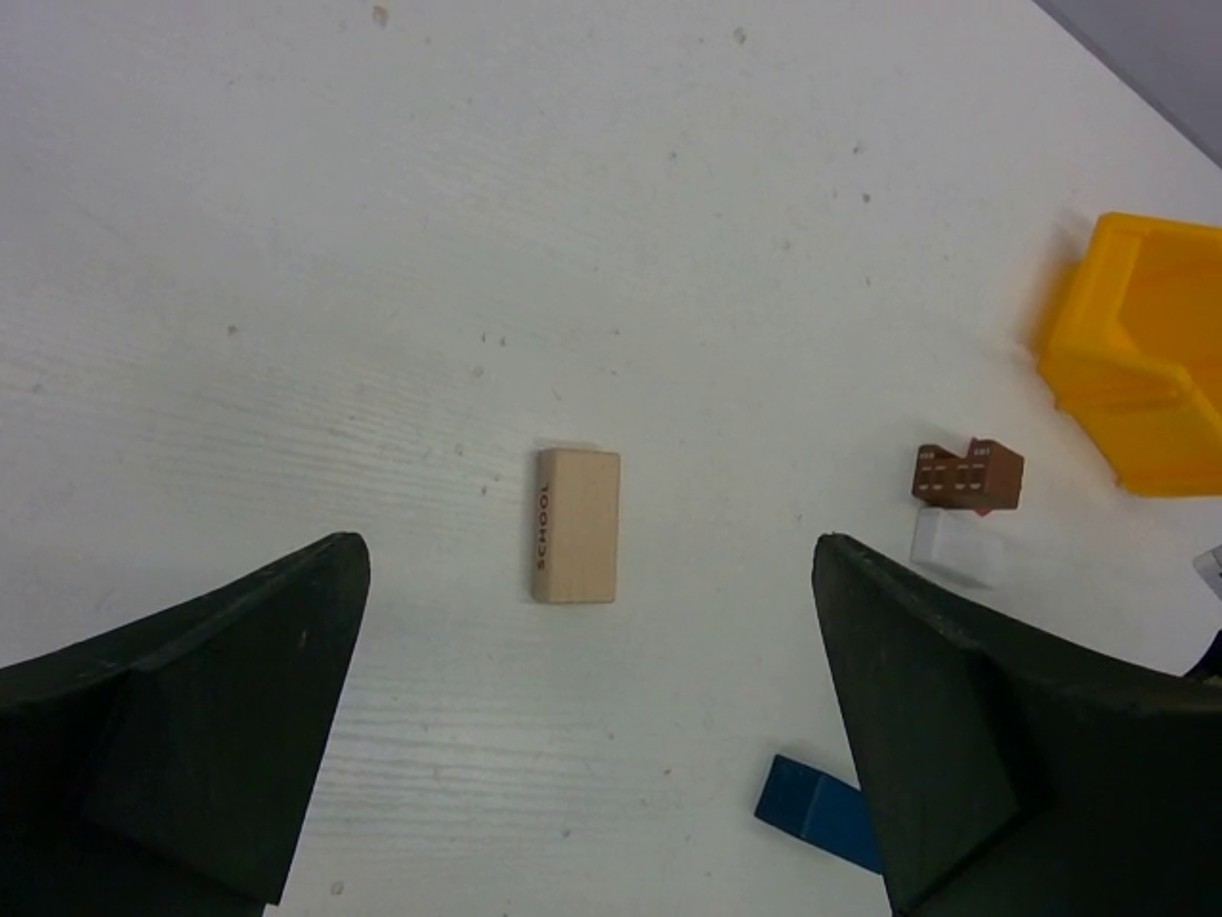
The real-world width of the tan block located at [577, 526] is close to 3.3 centimetres.
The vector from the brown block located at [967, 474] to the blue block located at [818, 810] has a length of 18.2 centimetres.
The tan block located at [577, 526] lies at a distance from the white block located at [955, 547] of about 23.3 centimetres.
